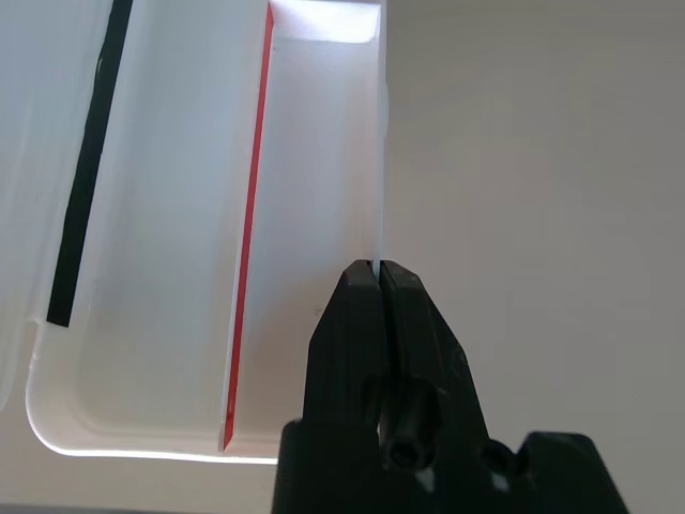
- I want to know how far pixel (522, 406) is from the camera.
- 14.3 centimeters
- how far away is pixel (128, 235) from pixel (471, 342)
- 13.4 centimeters
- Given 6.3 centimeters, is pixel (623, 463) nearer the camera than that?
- nope
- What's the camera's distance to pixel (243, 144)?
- 16.9 centimeters
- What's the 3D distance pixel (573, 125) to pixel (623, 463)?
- 12.0 centimeters
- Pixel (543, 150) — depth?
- 16.1 centimeters
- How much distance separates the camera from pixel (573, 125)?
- 16.2 centimeters
